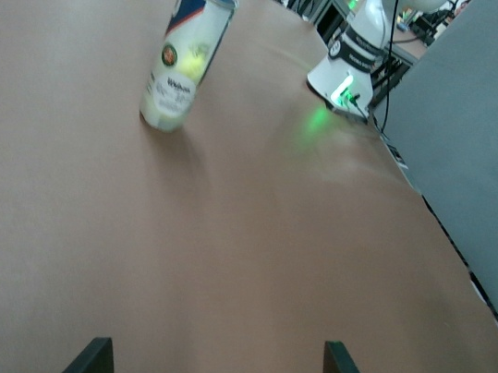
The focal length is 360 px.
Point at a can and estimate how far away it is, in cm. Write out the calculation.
Position in the image: (199, 22)
Opposite edges: (161, 48), (207, 69)
Apparent size = sqrt((207 - 161)**2 + (69 - 48)**2) = 51 px
Real size ~ 6.8 cm
Distance from the camera = focal length * real size / apparent size = 360 * 6.8 / 51 = 48.0 cm
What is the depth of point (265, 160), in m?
0.68
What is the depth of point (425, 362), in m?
0.55
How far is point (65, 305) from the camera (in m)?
0.34
